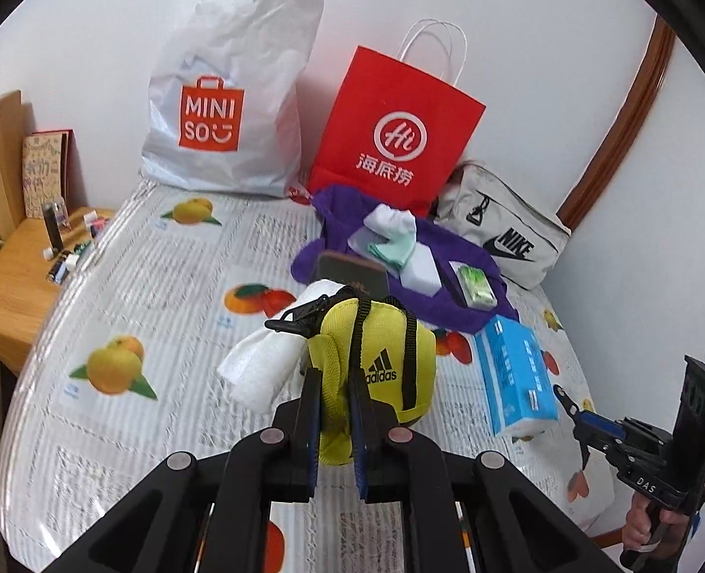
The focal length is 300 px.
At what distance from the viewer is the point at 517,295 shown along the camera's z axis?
576mm

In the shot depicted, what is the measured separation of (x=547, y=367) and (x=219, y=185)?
629mm

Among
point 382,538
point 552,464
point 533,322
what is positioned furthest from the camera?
point 533,322

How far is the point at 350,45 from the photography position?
41.0 cm

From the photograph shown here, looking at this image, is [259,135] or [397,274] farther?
[397,274]

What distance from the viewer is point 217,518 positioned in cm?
4.4

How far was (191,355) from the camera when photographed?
0.797ft

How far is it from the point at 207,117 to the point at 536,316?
0.69 metres

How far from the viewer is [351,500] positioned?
0.687 feet

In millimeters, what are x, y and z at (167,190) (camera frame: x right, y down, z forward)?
(-276, -150, 375)

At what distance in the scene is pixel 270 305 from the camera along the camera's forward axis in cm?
31.9

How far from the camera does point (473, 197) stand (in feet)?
1.80

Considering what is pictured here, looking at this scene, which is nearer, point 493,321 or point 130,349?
point 130,349

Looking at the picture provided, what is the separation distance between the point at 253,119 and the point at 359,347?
327 millimetres

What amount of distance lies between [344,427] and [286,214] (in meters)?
0.38

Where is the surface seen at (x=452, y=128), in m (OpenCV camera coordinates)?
(0.166, -0.257, 0.423)

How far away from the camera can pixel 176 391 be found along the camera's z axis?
215mm
